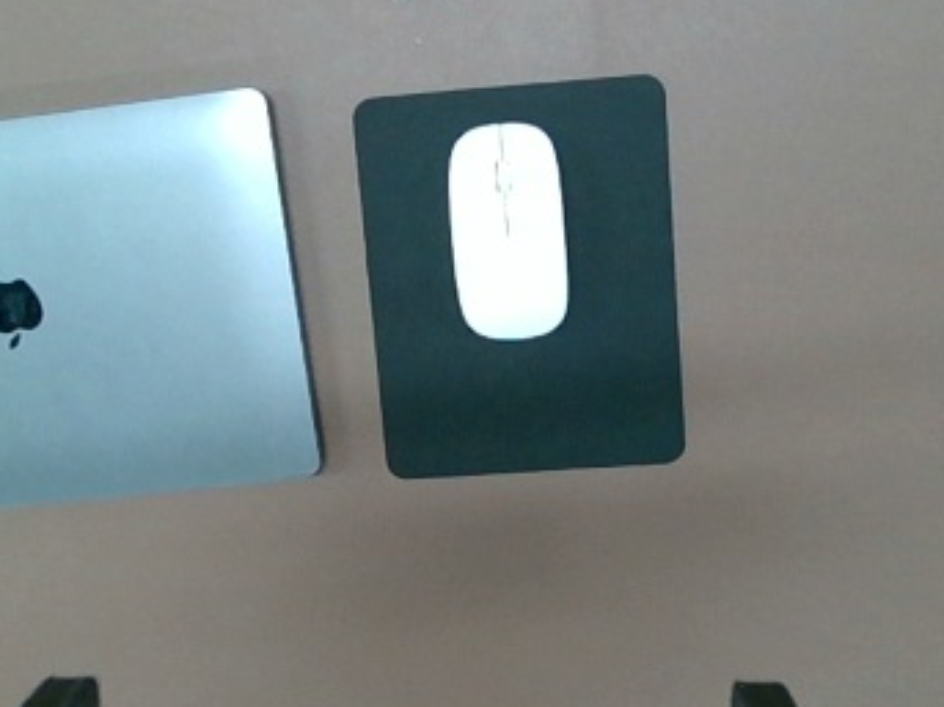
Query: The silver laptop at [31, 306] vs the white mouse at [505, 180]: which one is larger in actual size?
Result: The silver laptop
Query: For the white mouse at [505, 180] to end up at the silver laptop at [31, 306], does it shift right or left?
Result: Left
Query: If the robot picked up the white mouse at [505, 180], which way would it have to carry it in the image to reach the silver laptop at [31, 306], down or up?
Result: Down
